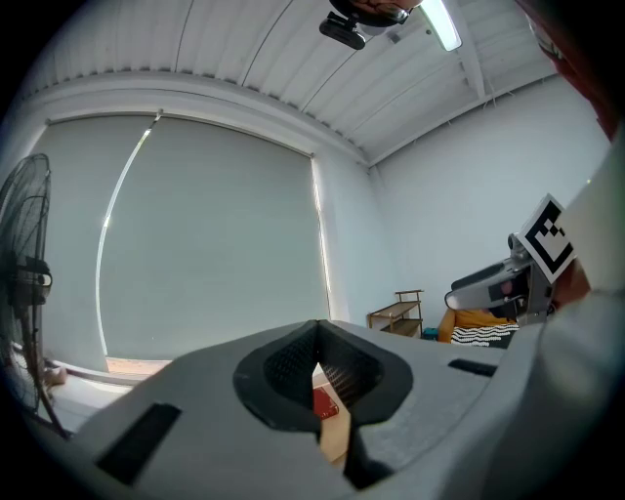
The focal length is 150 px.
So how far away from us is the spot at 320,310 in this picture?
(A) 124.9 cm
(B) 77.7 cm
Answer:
A
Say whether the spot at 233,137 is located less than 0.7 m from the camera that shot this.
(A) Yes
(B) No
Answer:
B
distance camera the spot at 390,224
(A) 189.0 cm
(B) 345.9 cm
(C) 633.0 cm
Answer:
A
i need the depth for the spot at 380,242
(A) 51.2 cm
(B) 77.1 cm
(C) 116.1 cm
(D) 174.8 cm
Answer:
D
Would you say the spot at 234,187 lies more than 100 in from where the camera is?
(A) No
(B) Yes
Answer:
A
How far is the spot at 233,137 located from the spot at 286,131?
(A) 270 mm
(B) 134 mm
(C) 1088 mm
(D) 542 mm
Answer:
D
